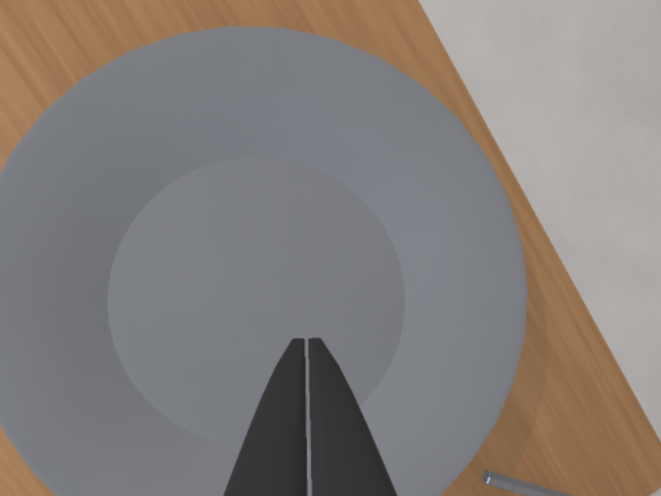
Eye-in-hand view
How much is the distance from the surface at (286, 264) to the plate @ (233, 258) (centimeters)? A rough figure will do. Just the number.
2
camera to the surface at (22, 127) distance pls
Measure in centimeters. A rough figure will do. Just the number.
21
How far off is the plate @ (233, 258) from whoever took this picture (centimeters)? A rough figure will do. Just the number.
23
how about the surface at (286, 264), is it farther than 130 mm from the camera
Yes.
